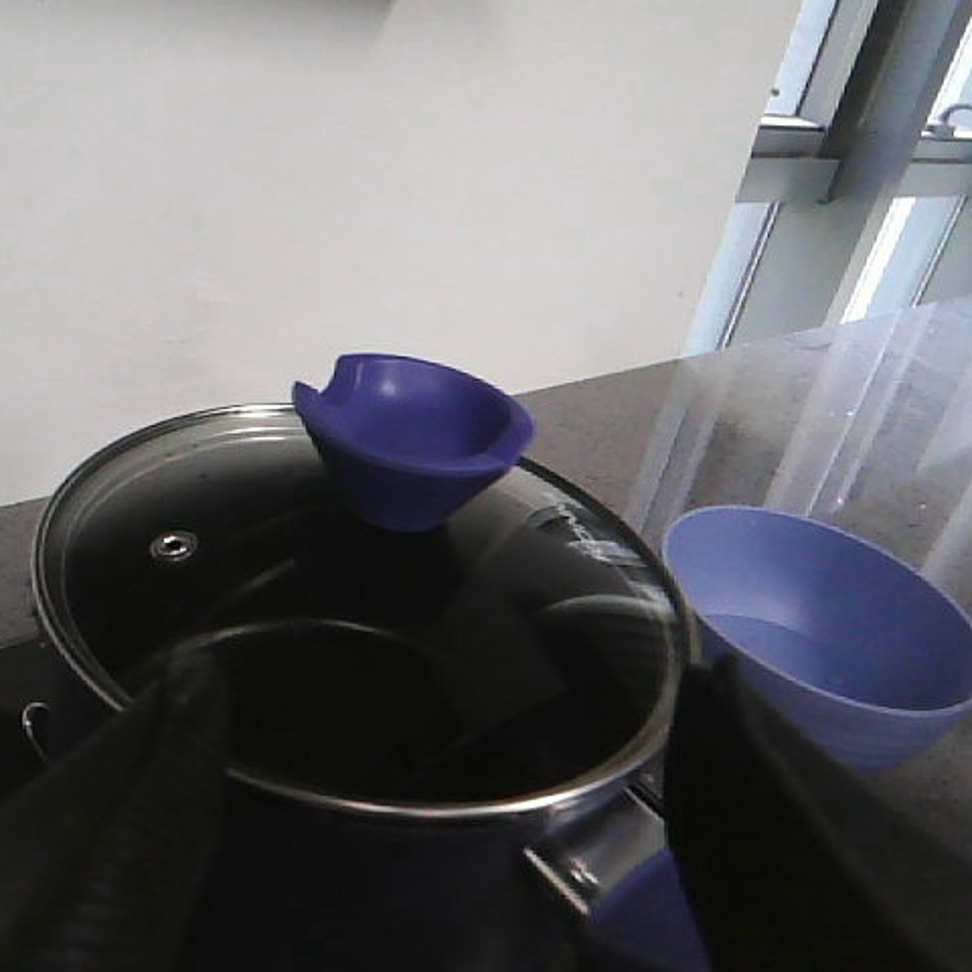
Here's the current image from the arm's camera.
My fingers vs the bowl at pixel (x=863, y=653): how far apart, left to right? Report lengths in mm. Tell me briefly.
About 208 mm to the right, I think.
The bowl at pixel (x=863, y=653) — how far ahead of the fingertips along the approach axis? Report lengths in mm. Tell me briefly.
It's 334 mm.
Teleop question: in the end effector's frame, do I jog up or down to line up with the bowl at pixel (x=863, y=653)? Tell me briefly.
It's down in the gripper's frame.
